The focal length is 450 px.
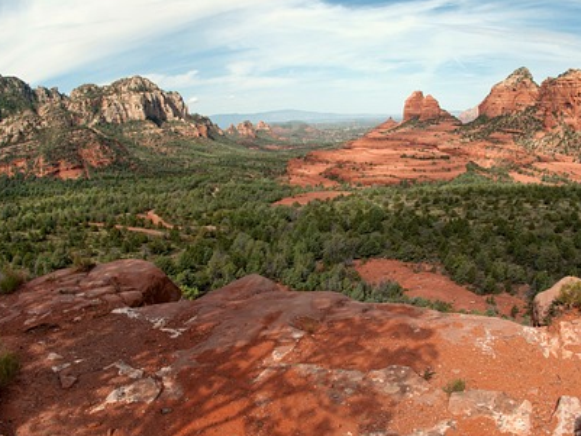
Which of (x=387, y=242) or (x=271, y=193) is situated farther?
(x=271, y=193)

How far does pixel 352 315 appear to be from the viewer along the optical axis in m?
9.63

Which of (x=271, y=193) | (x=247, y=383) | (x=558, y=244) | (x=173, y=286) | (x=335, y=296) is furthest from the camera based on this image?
(x=271, y=193)

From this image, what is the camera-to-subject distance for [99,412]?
6632 mm

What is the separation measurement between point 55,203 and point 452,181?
6405 centimetres

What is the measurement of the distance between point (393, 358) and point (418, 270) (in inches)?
984

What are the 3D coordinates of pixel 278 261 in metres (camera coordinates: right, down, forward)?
(-0.80, 3.11, 32.75)

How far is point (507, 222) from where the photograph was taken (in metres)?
38.5

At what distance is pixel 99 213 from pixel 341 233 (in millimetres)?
37277

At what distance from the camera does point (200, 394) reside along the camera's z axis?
7096 millimetres

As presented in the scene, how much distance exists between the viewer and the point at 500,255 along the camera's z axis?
104 feet

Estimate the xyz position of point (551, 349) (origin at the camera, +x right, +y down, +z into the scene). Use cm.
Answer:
(426, 215, 731)

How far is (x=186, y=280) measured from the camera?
30850 mm

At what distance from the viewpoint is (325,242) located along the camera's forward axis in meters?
37.5

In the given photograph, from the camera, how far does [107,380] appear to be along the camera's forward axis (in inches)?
298

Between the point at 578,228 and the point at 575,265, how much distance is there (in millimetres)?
8231

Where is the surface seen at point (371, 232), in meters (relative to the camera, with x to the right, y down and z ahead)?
(7.26, 1.26, 40.02)

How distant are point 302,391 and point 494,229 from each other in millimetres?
34664

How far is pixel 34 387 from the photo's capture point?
7297 mm

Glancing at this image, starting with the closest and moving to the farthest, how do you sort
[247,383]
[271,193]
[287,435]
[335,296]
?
[287,435], [247,383], [335,296], [271,193]

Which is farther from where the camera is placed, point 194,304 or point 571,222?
point 571,222

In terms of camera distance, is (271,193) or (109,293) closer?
(109,293)

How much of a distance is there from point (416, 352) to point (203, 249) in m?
31.6
